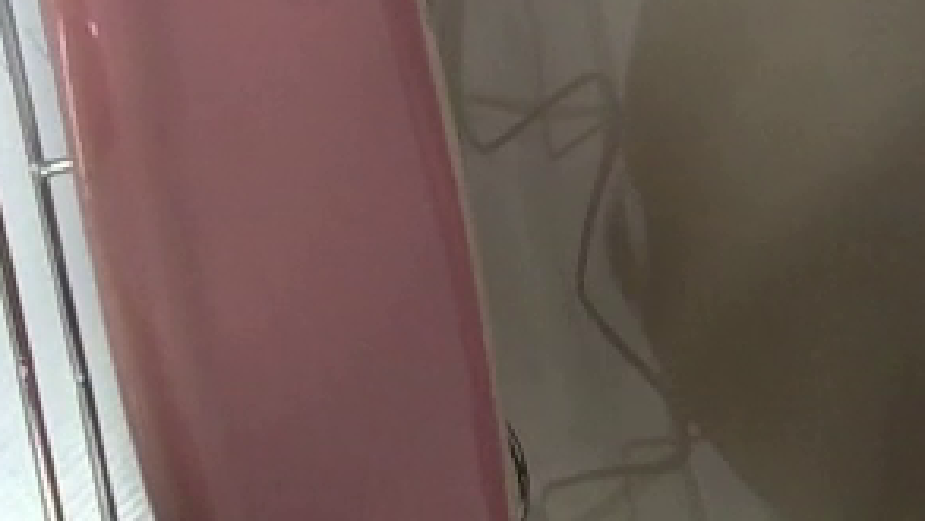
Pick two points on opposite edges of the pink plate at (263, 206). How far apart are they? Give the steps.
True size: about 2.5 cm
Opposite edges: (117, 366), (478, 288)
Apparent size = sqrt((478 - 117)^2 + (366 - 288)^2) = 369 px
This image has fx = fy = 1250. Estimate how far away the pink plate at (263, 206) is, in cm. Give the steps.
Depth = focal length * true size / apparent size = 1250 * 2.5 / 369 = 8.5 cm
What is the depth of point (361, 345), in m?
0.084
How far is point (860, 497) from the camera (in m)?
0.163
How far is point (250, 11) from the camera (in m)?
0.079
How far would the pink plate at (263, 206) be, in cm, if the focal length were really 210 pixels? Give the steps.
Depth = focal length * true size / apparent size = 210 * 2.5 / 369 = 1.4 cm
